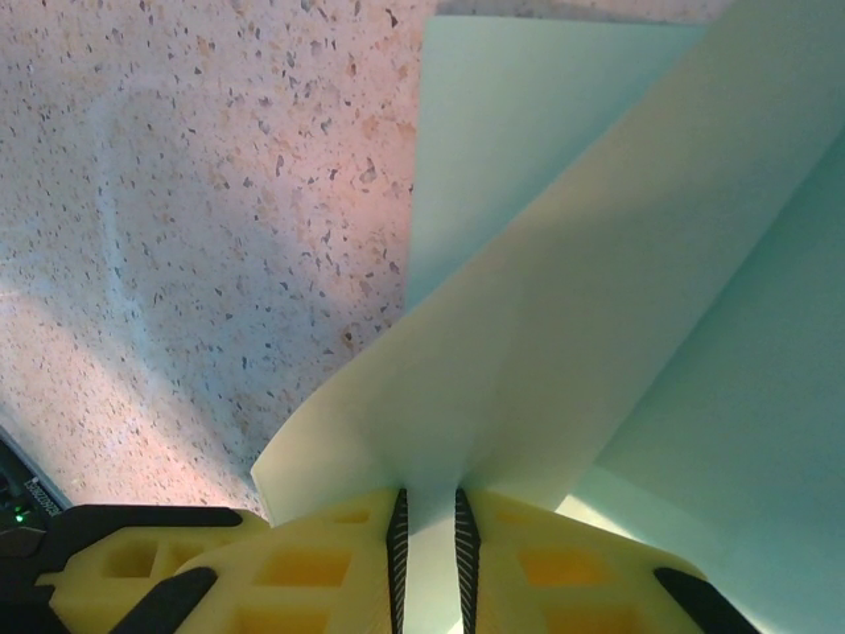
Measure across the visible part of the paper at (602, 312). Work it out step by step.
Real span ≈ 3.0 cm
Edges: (516, 219), (657, 371)
Span in pixels = √((657 - 516)² + (371 - 219)²) = 207 px
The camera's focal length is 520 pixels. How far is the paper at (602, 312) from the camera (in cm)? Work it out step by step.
Depth = focal length × real span / span in pixels = 520 × 3.0 / 207 = 7.5 cm
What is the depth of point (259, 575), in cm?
6.3
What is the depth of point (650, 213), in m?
0.065
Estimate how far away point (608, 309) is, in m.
0.072
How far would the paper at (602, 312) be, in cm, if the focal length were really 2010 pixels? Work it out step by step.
Depth = focal length × real span / span in pixels = 2010 × 3.0 / 207 = 29.1 cm
